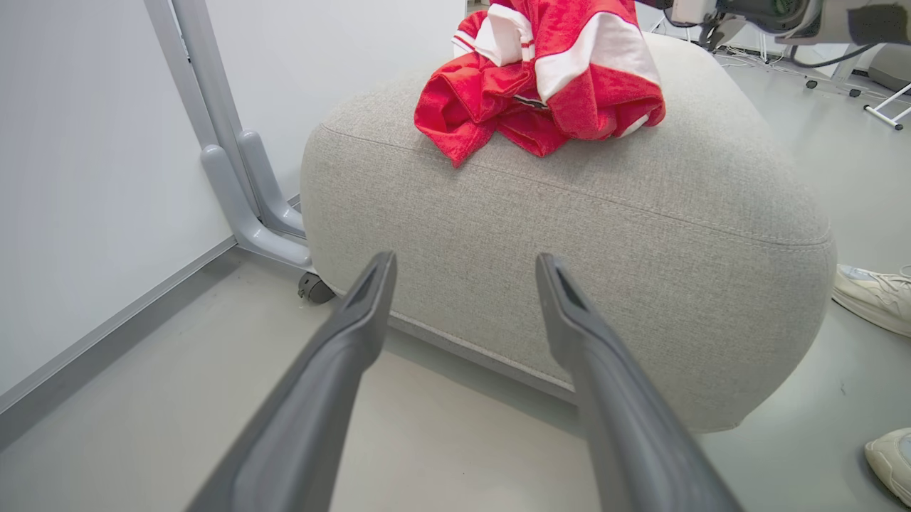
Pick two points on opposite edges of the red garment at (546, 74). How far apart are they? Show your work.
Actual span ≈ 17.5 cm
Endpoints: (423, 90), (652, 61)
Apparent span = √((652 − 423)² + (90 − 61)²) = 231 px
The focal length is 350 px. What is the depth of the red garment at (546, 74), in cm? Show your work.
Depth = focal length × actual span / apparent span = 350 × 17.5 / 231 = 26.5 cm
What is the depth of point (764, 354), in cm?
26.7
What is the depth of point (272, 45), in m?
0.55
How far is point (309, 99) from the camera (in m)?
0.65
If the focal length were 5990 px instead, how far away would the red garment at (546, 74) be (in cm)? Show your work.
Depth = focal length × actual span / apparent span = 5990 × 17.5 / 231 = 453.8 cm
